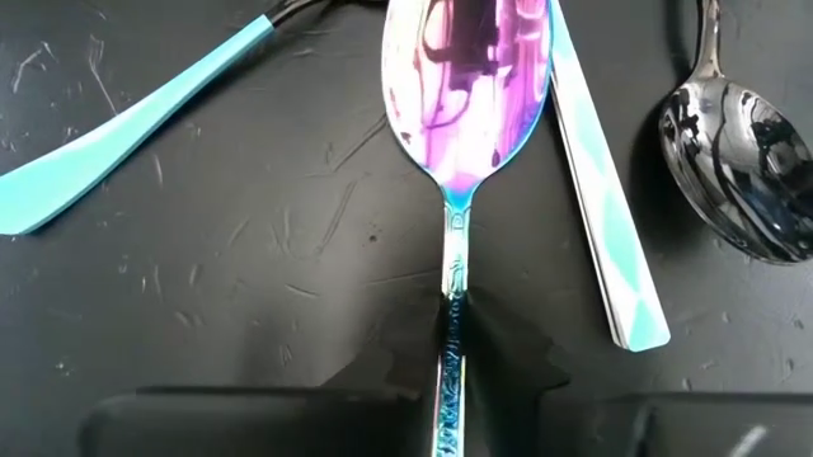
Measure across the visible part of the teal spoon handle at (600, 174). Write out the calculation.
Physical size ~ 1.1 cm
Endpoints: (573, 182), (616, 170)
Size in the image = sqrt((616 - 573)**2 + (182 - 170)**2) = 45 px
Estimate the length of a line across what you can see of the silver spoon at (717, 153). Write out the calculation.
Physical size ~ 3.1 cm
Endpoints: (675, 180), (782, 113)
Size in the image = sqrt((782 - 675)**2 + (180 - 113)**2) = 126 px
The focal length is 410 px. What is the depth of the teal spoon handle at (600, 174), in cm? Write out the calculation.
Depth = focal length * physical size / size in the image = 410 * 1.1 / 45 = 10.0 cm
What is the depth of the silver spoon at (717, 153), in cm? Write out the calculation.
Depth = focal length * physical size / size in the image = 410 * 3.1 / 126 = 10.1 cm
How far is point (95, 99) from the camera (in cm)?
11.0
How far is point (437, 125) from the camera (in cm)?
9.9
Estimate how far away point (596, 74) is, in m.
0.105
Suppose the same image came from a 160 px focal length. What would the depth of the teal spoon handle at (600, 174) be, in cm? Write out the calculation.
Depth = focal length * physical size / size in the image = 160 * 1.1 / 45 = 3.9 cm
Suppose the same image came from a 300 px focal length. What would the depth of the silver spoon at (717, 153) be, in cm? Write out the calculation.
Depth = focal length * physical size / size in the image = 300 * 3.1 / 126 = 7.4 cm
